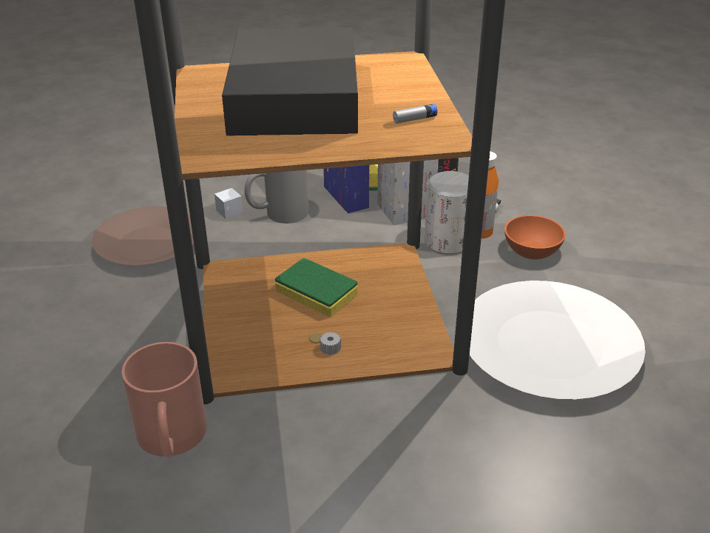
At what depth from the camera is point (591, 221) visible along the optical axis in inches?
53.80

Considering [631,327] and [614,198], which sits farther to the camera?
[614,198]

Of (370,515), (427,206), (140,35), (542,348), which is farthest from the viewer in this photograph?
(427,206)

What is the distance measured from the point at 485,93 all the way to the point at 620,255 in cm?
54.7

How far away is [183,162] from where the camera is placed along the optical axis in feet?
2.872

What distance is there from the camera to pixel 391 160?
0.885 m

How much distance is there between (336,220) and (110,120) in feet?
1.946

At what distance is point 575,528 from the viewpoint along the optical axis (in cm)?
88.3

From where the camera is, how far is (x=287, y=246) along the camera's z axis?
4.301ft

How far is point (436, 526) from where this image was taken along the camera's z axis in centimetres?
88.5

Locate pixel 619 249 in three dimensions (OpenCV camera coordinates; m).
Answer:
(0.412, -0.026, 1.301)

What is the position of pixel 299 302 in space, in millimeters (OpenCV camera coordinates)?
(-78, 51, 1182)

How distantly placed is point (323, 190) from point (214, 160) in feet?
1.901

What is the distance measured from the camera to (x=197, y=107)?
38.71 inches

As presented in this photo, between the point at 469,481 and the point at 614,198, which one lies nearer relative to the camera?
the point at 469,481

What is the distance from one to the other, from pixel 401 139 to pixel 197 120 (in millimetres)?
237

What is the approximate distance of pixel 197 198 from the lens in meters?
1.192

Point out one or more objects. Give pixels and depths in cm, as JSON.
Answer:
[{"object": "battery", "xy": [415, 113], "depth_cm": 94.4}, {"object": "mug", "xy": [166, 405], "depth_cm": 91.9}]
